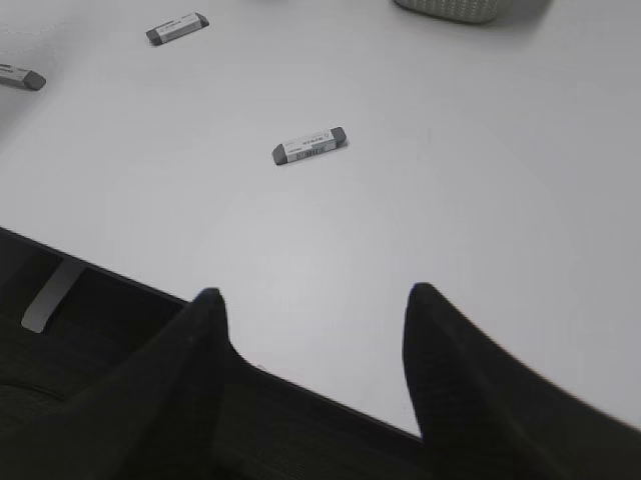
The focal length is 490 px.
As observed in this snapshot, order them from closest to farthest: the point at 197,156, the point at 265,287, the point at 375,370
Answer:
the point at 375,370
the point at 265,287
the point at 197,156

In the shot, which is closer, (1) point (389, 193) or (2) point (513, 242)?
(2) point (513, 242)

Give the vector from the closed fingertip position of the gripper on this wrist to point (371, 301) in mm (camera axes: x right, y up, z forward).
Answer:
(36, -32, 231)

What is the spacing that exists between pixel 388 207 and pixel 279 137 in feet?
0.392

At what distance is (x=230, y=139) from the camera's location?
0.439m

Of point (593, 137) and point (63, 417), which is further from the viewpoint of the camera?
point (593, 137)

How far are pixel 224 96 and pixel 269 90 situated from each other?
43mm

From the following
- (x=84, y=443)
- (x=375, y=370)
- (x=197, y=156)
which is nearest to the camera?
(x=84, y=443)

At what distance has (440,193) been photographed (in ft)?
1.297

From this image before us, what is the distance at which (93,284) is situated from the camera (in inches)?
45.58

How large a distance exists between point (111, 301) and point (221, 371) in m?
1.131

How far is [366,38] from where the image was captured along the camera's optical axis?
0.498 meters

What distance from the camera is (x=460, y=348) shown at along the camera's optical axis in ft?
0.289

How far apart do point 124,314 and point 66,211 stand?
2.544 ft

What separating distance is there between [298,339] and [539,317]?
0.543 ft

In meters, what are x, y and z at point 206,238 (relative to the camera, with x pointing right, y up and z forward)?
(-0.091, -0.014, 0.388)

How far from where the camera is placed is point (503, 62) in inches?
18.41

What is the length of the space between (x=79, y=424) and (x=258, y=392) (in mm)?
1033

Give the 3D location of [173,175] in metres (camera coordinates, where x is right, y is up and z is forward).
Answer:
(-0.128, 0.039, 0.422)

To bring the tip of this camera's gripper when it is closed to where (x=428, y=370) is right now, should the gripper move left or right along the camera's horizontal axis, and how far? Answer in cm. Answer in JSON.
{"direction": "right", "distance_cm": 2.3}

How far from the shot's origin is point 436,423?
0.321 ft

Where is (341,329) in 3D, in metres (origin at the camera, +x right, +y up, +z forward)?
(0.013, -0.076, 0.343)

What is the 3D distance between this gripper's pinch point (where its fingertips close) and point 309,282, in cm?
24.2

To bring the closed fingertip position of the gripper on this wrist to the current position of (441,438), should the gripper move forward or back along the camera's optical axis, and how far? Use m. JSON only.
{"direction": "back", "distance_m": 0.026}

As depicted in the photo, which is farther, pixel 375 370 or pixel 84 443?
pixel 375 370

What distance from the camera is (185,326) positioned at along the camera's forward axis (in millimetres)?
96

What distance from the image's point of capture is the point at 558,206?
38.2 cm
